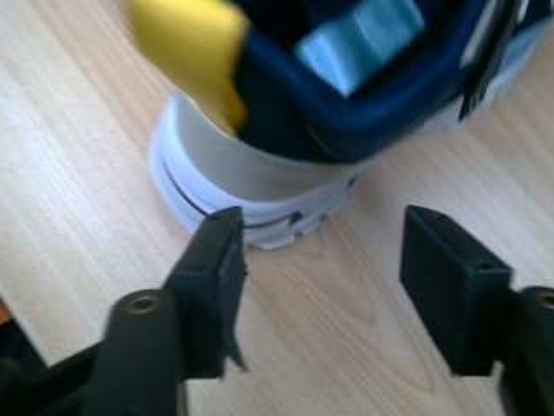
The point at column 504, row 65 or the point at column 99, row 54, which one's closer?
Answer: The point at column 504, row 65.
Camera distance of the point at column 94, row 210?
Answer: ~17.0 cm.
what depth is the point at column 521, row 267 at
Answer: ~17.3 cm.
